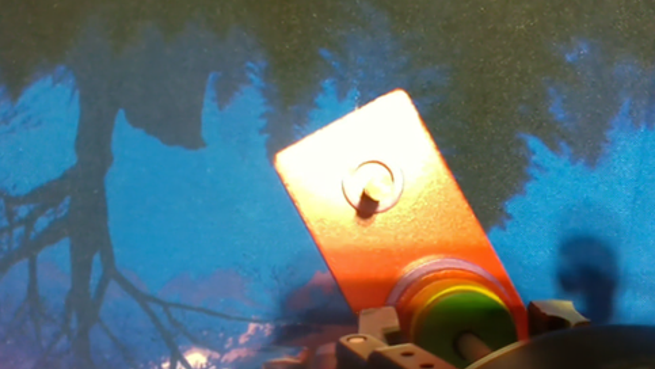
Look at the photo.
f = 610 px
Query: Is a bare peg visible? Write 1 for yes and 0 for no.
Result: 1
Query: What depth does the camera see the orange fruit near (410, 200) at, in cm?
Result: This photo doesn't show any orange fruit.
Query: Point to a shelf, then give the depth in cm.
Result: I don't see any shelf in this image.
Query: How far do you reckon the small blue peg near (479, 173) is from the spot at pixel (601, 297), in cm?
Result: The camera can't see the small blue peg from here.
Query: Camera distance of the red Hanoi base plate near (380, 225), in cm?
Result: Approx. 23.3 centimetres
Query: Compared with the green Hanoi block near (446, 308), is the spot at pixel (63, 217) farther from the camera? Write 1 for yes and 0 for no.
Result: 1
Query: From the camera, how far is the spot at pixel (479, 10), in cm?
Result: Approx. 24.9 centimetres
